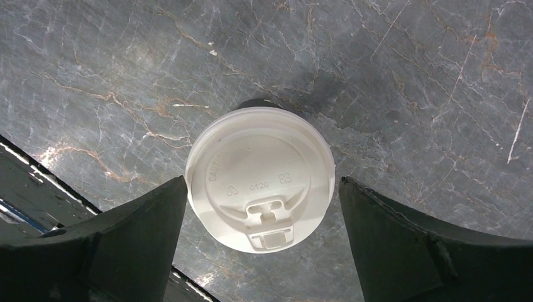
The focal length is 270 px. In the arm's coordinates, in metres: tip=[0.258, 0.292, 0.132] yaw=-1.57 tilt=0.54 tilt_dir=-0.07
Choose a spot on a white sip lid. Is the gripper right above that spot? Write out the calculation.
White sip lid: pixel (259, 170)
Spot straight below the gripper: (261, 177)
Offset right in the image: about -0.001 m
Offset up in the image: about 0.005 m
Image right, in the arm's axes = (cos(yaw), sin(yaw)) = (cos(-1.57), sin(-1.57)) = (0.001, -1.000)
Image up, in the arm's axes = (-sin(yaw), cos(yaw)) = (1.000, 0.001)
Move = offset right * image right + offset up * image up = -0.001 * (0.001, -1.000) + 0.005 * (1.000, 0.001) = (0.005, 0.001) m
New position = tip + move = (0.258, 0.292) + (0.005, 0.001) = (0.263, 0.293) m
Distance to move = sqrt(0.005^2 + 0.001^2) = 0.005 m
Lined up (within 0.02 m)? 0.005 < 0.02, so yes
